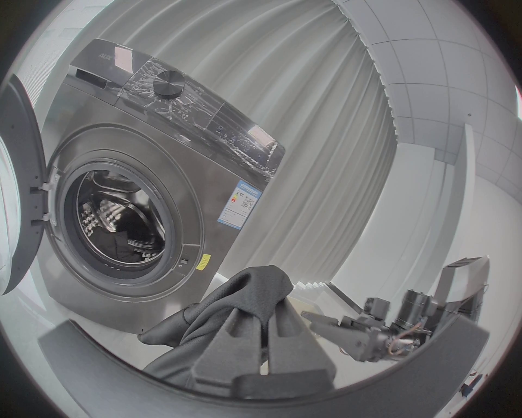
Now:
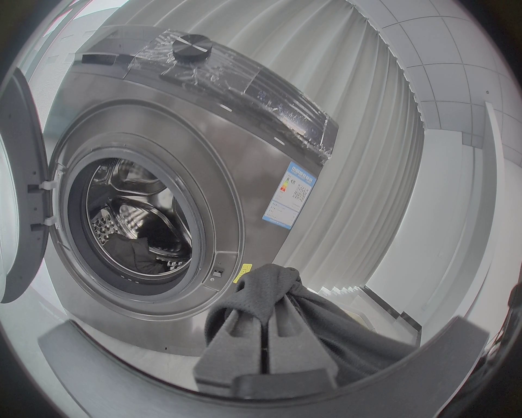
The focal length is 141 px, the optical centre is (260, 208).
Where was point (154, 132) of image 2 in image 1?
[138, 153]
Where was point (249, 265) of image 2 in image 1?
[208, 256]
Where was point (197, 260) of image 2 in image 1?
[168, 251]
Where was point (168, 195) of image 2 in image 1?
[144, 194]
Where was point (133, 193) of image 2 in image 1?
[113, 190]
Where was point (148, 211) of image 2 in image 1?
[125, 207]
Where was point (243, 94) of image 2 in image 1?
[205, 129]
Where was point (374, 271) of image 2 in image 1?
[339, 269]
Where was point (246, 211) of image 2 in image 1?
[205, 215]
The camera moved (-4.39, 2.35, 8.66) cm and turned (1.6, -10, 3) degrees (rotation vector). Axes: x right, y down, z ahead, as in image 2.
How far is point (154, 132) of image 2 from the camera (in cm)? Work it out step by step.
Match in image 1: (138, 153)
Lens distortion: too large to triangulate
Depth: about 15.9 cm
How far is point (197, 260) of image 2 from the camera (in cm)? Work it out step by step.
Match in image 1: (168, 251)
Lens distortion: too large to triangulate
Depth: about 23.4 cm
